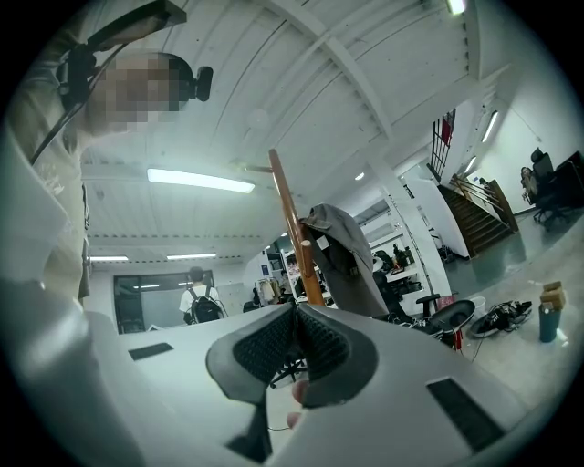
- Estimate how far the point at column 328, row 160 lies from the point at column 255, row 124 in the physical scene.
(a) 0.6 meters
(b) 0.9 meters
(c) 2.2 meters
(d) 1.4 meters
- d
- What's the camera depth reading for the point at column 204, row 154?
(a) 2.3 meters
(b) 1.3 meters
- b
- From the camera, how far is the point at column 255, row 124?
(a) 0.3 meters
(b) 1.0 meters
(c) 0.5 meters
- b
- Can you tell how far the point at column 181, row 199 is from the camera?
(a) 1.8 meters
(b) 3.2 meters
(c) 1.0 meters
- a
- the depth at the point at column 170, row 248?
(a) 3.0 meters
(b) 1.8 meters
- a
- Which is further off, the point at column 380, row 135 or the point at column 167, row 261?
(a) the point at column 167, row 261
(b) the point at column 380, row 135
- a
